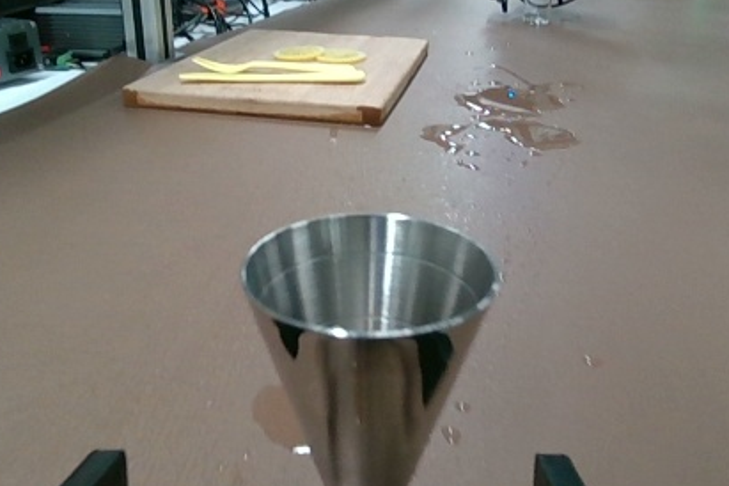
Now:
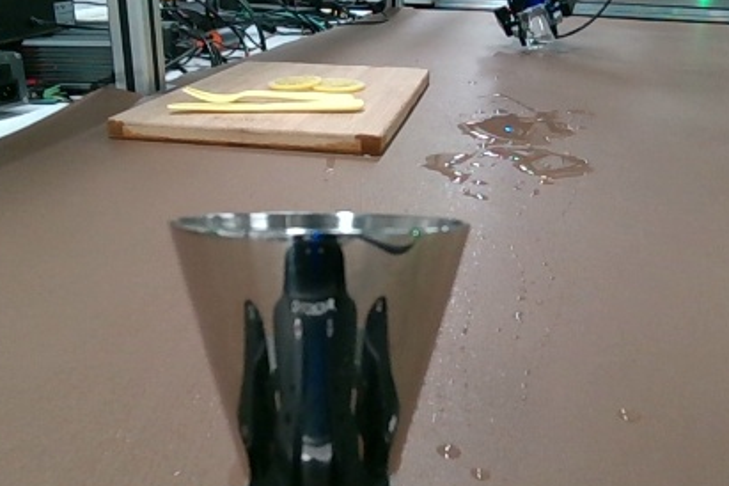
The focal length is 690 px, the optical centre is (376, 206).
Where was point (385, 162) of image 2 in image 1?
[385, 132]
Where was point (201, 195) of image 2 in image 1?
[214, 163]
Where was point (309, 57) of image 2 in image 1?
[312, 26]
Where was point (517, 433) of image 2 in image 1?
[496, 375]
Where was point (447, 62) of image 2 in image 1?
[446, 32]
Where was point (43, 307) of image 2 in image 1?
[80, 264]
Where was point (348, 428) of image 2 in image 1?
moved
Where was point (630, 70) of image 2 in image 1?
[624, 41]
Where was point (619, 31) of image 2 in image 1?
out of view
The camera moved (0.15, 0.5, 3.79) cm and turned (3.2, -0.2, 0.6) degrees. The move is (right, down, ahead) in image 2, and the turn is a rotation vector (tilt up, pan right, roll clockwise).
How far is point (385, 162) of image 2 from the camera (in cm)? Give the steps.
In image 1: (385, 132)
Lens distortion: small
Without the rotation = (385, 132) rotated by (-3.2, 0.2, -0.6) degrees = (387, 171)
Parallax in y = 171 - 162 = 9 px, too small to triangulate
Depth by eye ≈ 54.1 cm
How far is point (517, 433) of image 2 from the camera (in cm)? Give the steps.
In image 1: (496, 375)
Lens distortion: small
Without the rotation = (496, 375) rotated by (-3.2, 0.2, -0.6) degrees = (502, 415)
Parallax in y = 415 - 433 = -18 px
Pixels from centre = 415 - 206 = 209 px
Depth = (focal length · move down - pixels from centre · move ahead) / parallax = (690 · 0.5 - 209 · 3.79) / (-18) = (345 - 792.11) / (-18) = -447.11 / (-18) = 24.8 cm
